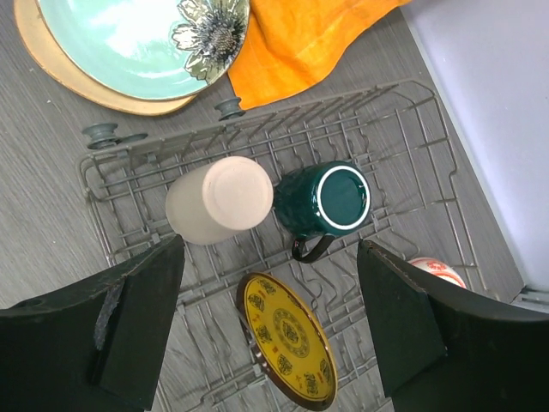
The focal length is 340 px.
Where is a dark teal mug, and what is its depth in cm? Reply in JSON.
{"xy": [321, 199], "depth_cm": 35.1}
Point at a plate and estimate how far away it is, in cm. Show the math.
Pixel: (159, 49)
Edges: (63, 49), (239, 49)
Size in pixels = 239 - 63 = 176 px
True size ≈ 17.8 cm
Distance from the camera = focal length · true size / size in pixels = 340 · 17.8 / 176 = 34.4 cm
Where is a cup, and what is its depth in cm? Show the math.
Pixel: (221, 199)
Edges: (205, 166), (233, 235)
Size in pixels = √((233 - 205)² + (235 - 166)²) = 74 px
True size ≈ 6.0 cm
Distance from the camera = focal length · true size / size in pixels = 340 · 6.0 / 74 = 27.6 cm
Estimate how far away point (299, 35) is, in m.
0.409
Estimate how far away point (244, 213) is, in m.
0.270
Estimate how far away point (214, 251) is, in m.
0.397
